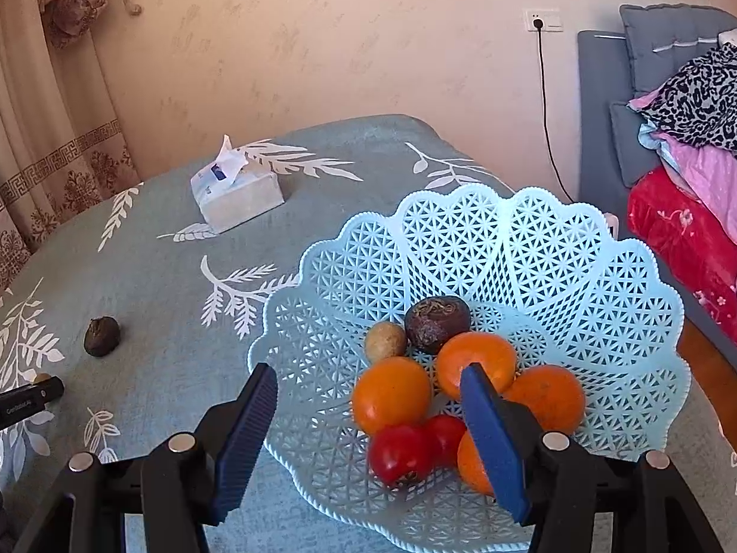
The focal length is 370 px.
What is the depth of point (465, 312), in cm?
20.4
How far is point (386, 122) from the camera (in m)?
0.539
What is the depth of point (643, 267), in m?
0.153
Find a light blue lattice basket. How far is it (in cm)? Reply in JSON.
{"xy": [540, 270], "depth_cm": 21.6}
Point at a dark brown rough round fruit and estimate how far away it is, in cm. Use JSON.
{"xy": [434, 319], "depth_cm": 20.2}
